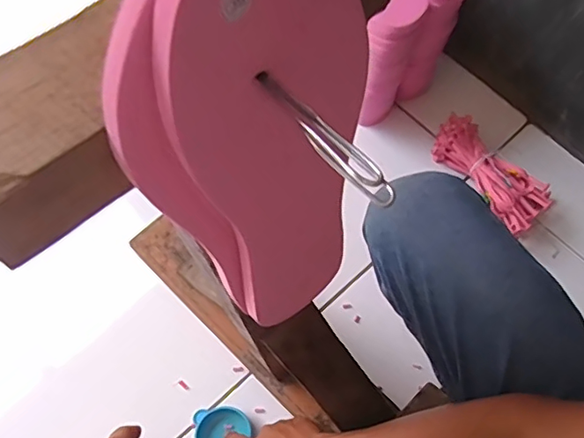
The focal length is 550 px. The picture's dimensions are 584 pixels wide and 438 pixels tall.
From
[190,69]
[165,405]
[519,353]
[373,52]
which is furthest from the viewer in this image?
[165,405]

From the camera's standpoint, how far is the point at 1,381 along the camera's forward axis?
81.7 cm

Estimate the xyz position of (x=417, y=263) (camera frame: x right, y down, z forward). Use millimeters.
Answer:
(108, 38, 449)

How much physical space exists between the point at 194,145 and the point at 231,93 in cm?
2.5

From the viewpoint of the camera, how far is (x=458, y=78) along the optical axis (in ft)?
3.09

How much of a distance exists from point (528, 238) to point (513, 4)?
32.9 centimetres

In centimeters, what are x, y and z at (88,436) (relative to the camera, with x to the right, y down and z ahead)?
(-28.0, 30.9, 78.2)

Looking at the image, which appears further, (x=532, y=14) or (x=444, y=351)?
(x=532, y=14)

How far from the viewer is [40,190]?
0.22 m

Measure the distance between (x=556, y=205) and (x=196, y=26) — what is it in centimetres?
72.6

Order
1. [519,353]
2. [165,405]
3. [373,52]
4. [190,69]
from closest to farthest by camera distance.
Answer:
1. [190,69]
2. [519,353]
3. [373,52]
4. [165,405]

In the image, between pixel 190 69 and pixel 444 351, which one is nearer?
pixel 190 69

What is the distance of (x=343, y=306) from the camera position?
29.97 inches

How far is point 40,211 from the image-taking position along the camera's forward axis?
22.9cm

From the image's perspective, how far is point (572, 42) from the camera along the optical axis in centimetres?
72.0

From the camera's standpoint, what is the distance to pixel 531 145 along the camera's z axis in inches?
33.58

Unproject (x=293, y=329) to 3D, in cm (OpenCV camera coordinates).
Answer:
(0.4, 10.5, 50.7)

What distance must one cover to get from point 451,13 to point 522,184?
0.842ft

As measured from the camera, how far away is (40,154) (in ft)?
0.71

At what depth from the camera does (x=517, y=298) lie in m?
0.42

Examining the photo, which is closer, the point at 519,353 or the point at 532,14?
the point at 519,353

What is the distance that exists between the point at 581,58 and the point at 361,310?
454 mm

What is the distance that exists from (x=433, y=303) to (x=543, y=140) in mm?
531
